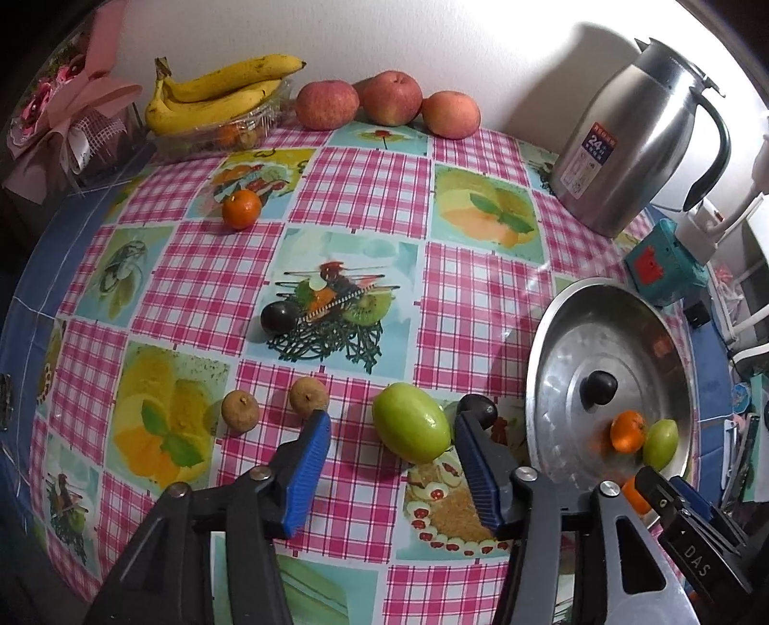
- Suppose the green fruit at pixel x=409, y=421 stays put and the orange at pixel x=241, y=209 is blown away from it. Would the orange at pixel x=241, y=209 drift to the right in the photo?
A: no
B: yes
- A
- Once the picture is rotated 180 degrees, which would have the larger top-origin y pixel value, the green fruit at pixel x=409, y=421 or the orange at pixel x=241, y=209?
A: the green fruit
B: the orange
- B
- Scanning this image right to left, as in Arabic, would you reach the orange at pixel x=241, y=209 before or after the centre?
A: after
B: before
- A
